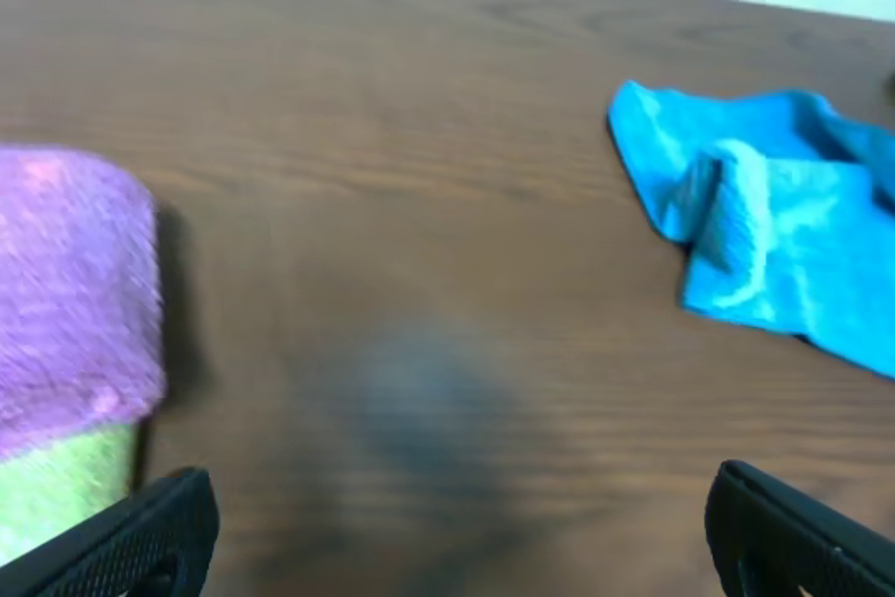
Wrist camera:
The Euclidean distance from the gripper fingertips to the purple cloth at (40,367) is 13.2 cm.
